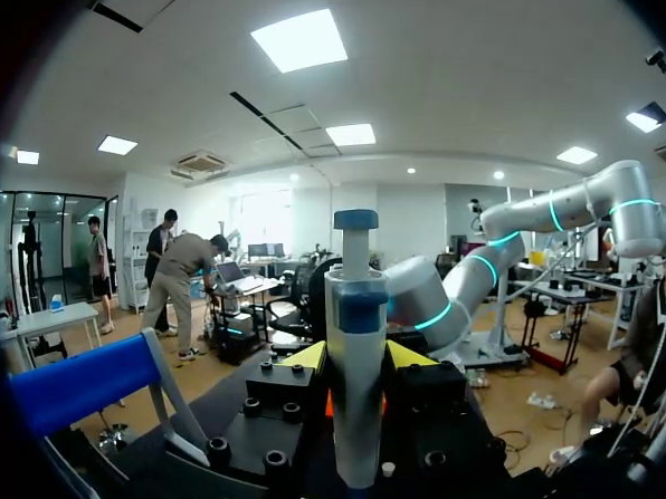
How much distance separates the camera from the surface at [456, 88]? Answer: 168.2 cm.
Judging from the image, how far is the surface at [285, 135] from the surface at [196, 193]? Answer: 319.9 cm.
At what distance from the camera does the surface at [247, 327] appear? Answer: 252.2 cm.
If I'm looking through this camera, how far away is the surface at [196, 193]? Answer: 484.9 cm.
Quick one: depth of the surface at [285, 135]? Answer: 297.8 cm.
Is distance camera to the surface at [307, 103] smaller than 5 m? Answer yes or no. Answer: Yes.
